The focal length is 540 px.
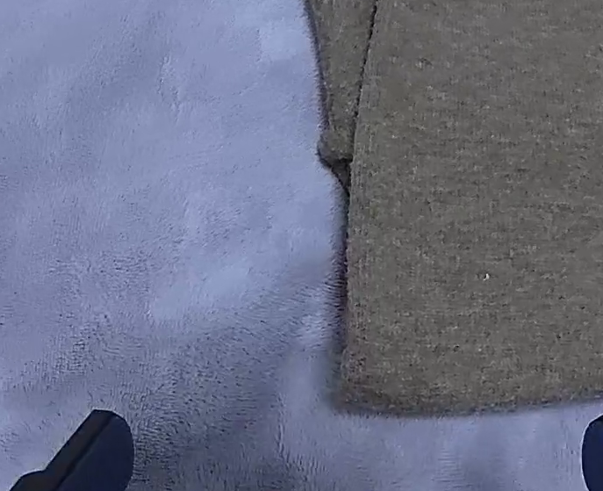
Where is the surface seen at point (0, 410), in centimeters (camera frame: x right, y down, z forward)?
(-9.2, 4.9, 14.0)

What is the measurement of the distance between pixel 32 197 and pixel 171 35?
0.234 ft

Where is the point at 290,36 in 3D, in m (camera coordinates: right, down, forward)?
(-0.005, -0.073, 0.180)

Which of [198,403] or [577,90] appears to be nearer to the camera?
[198,403]

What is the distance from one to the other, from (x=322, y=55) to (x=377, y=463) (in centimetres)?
13.4

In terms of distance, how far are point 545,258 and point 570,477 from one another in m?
0.078

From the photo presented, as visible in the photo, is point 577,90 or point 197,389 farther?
point 577,90

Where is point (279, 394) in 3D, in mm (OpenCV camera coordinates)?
(-7, 43, 153)

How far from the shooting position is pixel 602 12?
19.4cm

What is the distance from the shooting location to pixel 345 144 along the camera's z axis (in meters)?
0.171

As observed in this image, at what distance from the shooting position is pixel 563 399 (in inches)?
6.15

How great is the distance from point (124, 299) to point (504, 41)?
0.535 ft

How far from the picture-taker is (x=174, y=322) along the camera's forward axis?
0.154 meters

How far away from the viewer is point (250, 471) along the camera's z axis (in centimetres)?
14.8

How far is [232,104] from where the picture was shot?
17.2cm

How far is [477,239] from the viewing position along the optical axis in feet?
0.536

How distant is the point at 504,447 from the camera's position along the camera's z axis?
156 millimetres

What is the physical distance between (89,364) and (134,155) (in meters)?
0.065

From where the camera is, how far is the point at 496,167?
0.559ft

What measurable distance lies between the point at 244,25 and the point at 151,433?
137 mm
